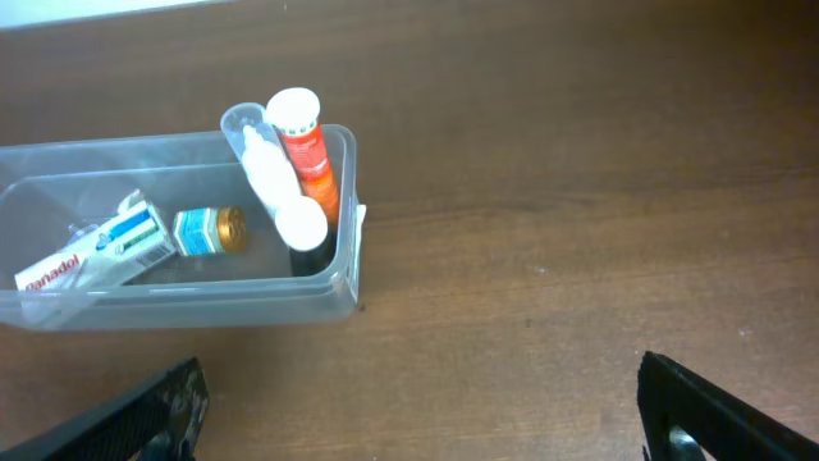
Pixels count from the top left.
How far left or right should I steer the arm to line up with the container located at [67, 181]?
(1) right by 29.1 cm
(2) left by 29.1 cm
(2) left by 29.1 cm
lateral offset of the white cap located at [300, 219] from the gripper fingers?
(1) right by 6.7 cm
(2) left by 6.7 cm
(2) left by 6.7 cm
Find the depth of the white cap located at [300, 219].
(1) 106.2 cm
(2) 52.4 cm
(3) 25.9 cm
(3) 25.9 cm
tcp to the container located at [67, 181] along the approach axis, how far
(1) 8.1 cm
(2) 14.6 cm
(3) 26.2 cm
(3) 26.2 cm
